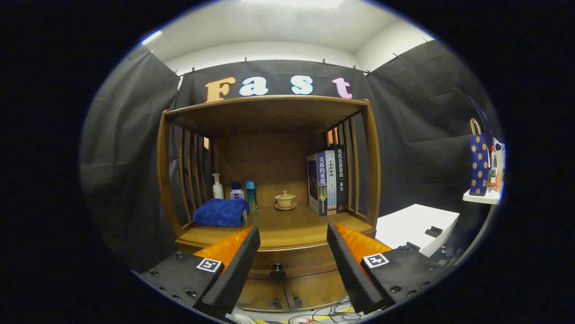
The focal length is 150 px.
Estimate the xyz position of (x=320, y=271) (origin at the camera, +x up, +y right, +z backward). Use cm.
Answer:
(-32.7, 7.9, -30.3)

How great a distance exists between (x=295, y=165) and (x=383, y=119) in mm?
1089

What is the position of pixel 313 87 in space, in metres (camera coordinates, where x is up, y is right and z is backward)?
(0.908, 0.213, -1.224)

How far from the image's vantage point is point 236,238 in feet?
0.37

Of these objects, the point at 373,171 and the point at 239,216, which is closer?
the point at 373,171

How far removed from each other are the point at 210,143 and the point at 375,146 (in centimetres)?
64.2

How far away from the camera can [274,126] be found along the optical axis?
54.8 cm

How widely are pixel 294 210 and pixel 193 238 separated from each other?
392 millimetres

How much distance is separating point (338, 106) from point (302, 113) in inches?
4.48

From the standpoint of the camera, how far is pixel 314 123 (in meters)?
0.54

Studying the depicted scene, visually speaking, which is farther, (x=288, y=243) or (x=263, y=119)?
(x=263, y=119)

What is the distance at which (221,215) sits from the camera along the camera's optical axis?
0.40 m

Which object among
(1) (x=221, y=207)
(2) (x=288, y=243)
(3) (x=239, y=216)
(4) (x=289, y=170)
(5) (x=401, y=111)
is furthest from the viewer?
(5) (x=401, y=111)

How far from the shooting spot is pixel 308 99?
1.071 feet

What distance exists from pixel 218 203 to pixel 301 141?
0.47 meters

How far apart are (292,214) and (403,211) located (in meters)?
0.71

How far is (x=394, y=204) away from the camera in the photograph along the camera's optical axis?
3.337ft

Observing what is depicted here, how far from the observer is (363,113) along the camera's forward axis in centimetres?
36.0

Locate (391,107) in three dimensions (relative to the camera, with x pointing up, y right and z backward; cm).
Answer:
(67.6, 96.5, -106.5)

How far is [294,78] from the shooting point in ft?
3.98

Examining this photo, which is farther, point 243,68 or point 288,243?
point 243,68

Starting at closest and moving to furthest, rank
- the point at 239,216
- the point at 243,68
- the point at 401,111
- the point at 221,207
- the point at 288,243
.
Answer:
the point at 288,243 < the point at 239,216 < the point at 221,207 < the point at 401,111 < the point at 243,68

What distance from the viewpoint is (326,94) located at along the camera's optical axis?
4.051ft
